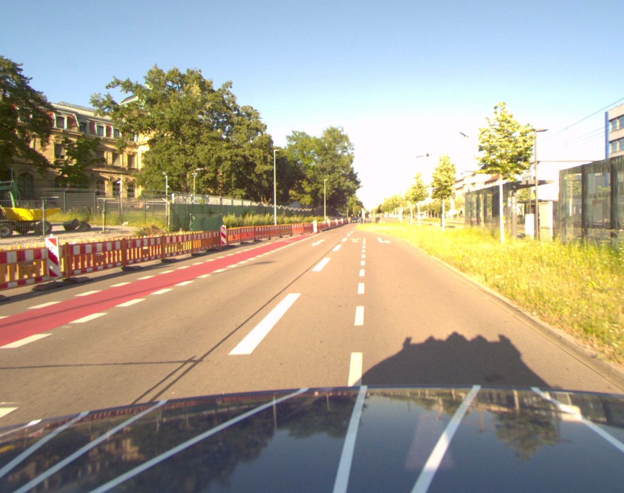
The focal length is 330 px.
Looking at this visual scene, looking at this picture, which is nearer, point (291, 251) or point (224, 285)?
point (224, 285)

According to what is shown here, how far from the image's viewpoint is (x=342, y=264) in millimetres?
11767

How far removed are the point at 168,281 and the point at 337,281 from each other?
4.99m

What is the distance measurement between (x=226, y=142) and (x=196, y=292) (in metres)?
44.4

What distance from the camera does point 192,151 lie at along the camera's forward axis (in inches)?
1884

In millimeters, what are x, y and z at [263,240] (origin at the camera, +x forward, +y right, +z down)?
(27640, -3801, -542)

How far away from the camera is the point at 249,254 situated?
679 inches

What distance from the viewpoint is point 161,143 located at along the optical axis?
150 ft

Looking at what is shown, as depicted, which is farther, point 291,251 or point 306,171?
point 306,171

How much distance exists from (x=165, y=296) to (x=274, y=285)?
2432 millimetres

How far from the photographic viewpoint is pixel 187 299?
26.1 ft

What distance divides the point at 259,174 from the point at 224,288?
52.7 meters

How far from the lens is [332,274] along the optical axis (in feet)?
32.8

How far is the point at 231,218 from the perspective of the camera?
29212 mm

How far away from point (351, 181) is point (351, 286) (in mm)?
72721

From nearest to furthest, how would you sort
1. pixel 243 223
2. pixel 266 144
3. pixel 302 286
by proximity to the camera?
pixel 302 286 → pixel 243 223 → pixel 266 144

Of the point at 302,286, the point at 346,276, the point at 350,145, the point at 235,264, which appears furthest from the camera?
the point at 350,145

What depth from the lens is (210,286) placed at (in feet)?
30.7

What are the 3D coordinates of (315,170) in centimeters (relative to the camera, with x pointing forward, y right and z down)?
(7709, 81, -1756)

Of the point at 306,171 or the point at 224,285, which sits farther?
the point at 306,171

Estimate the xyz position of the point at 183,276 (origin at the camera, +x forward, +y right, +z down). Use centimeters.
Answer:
(1119, -392, 90)

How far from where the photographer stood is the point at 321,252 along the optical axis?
16.3 m

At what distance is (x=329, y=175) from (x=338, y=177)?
2590 millimetres
